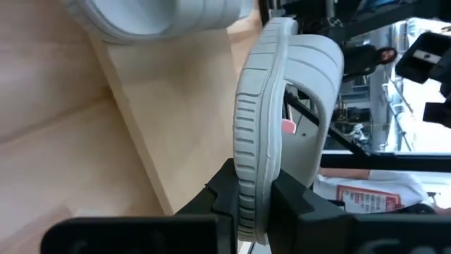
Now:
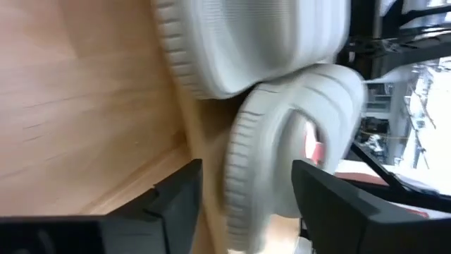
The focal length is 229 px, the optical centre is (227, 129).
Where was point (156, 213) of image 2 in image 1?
on the gripper
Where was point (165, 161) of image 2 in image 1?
[94, 109]
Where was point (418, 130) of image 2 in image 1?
[397, 115]
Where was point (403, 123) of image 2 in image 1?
[383, 110]
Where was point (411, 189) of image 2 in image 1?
[374, 155]
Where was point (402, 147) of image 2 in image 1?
[385, 134]
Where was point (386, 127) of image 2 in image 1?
[368, 115]
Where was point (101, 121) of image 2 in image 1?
[16, 60]
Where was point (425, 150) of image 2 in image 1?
[405, 133]
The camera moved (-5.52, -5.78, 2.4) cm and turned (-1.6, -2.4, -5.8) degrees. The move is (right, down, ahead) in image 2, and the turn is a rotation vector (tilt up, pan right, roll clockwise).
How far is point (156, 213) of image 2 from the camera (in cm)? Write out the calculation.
Same point in image 1: it moves with the camera, so can't triangulate
Depth ≈ 5.9 cm
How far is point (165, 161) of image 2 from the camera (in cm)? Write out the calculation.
Same point in image 1: (94, 109)
Lens distortion: small
Corrected for the turn = (94, 109) rotated by (1.6, 2.4, 5.8) degrees = (109, 90)
Parallax in y = 90 - 161 = -71 px
Pixels from centre = 90 - 129 = -39 px
Depth = (focal length · move down - pixels from centre · move ahead) / parallax = (229 · (-5.78) - (-39) · 2.4) / (-71) = (-1323.62 - (-93.6)) / (-71) = -1230.02 / (-71) = 17.3 cm
